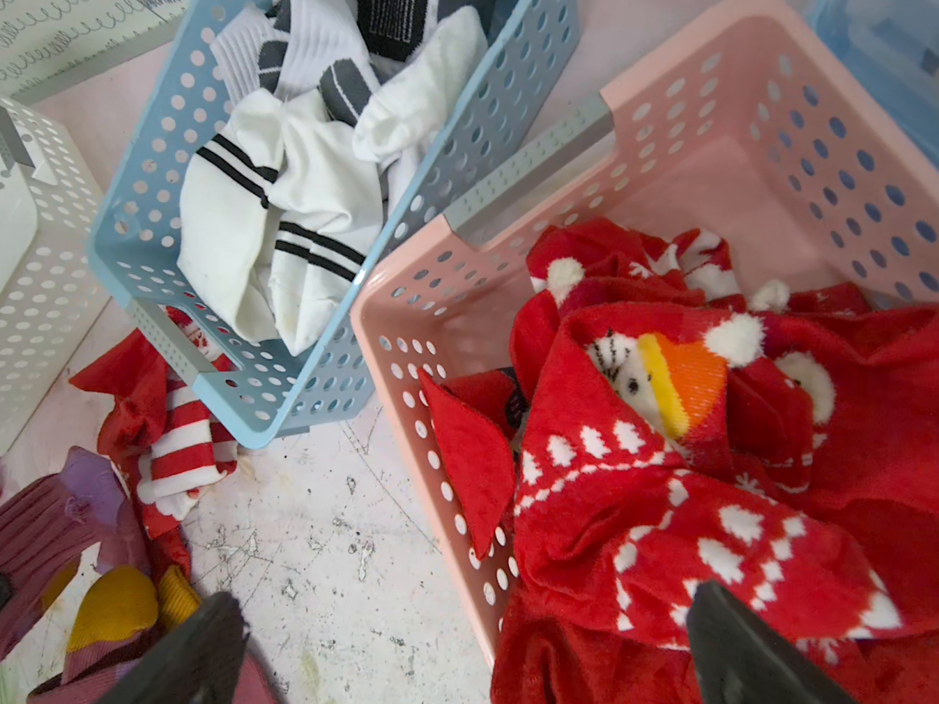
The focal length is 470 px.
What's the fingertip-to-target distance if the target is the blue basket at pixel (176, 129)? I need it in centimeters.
Roughly 34.9 centimeters.
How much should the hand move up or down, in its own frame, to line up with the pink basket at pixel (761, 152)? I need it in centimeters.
The gripper should go 6.6 centimeters up.
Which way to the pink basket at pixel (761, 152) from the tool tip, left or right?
Right, judging by the image.
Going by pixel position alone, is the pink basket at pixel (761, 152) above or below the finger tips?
In the picture, the pink basket at pixel (761, 152) is above the finger tips.
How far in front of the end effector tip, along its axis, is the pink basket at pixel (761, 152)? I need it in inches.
7.1 inches or so.
